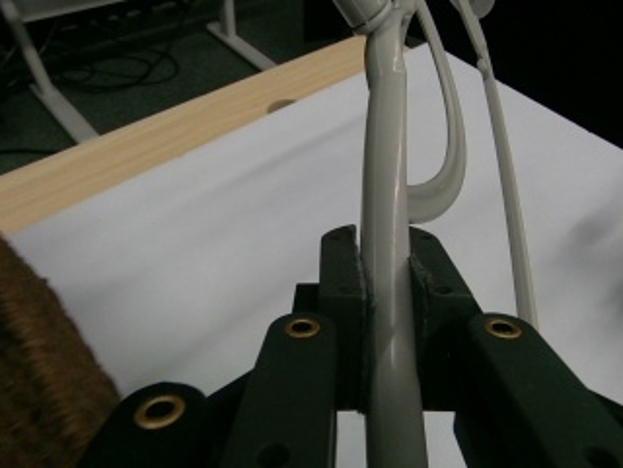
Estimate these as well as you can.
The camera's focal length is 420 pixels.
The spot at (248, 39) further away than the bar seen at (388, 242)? yes
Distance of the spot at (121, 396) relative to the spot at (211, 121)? About 32.6 centimetres apart.
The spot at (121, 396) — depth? It's roughly 28.7 centimetres from the lens.
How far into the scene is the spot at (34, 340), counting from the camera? It's 17.2 centimetres away.
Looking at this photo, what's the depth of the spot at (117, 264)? Maybe 34.9 centimetres.
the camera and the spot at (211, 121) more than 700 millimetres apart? no
